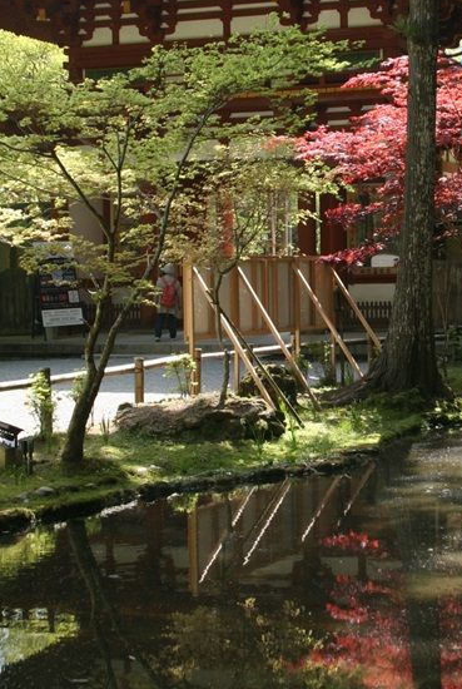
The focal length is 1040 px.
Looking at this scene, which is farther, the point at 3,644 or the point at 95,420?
the point at 95,420

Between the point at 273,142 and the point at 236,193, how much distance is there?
608mm

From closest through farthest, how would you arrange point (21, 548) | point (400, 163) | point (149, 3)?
1. point (21, 548)
2. point (400, 163)
3. point (149, 3)

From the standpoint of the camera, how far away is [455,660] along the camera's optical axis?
460 cm

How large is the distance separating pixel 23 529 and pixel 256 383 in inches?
153

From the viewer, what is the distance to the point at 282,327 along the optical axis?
13.3 m

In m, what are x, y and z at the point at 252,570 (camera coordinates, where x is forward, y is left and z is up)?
(6.24, -0.13, -1.34)

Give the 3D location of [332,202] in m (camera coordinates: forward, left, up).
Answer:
(15.89, -1.57, 2.20)

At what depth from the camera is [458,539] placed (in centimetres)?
666

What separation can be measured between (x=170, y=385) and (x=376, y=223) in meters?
3.68

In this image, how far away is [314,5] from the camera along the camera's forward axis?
1587cm

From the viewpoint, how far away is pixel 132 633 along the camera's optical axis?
205 inches

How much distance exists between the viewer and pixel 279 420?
10.4m

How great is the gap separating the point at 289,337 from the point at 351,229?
327 cm

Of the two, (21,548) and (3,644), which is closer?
(3,644)

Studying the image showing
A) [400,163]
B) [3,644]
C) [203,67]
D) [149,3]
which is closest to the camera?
[3,644]

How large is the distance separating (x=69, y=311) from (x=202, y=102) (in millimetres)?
5080

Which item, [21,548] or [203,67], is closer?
[21,548]

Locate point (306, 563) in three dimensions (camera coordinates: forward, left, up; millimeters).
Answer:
(6337, -461, -1323)

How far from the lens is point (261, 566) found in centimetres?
632

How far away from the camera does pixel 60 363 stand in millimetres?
16326

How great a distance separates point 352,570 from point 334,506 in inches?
66.8

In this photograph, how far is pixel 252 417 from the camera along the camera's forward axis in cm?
997
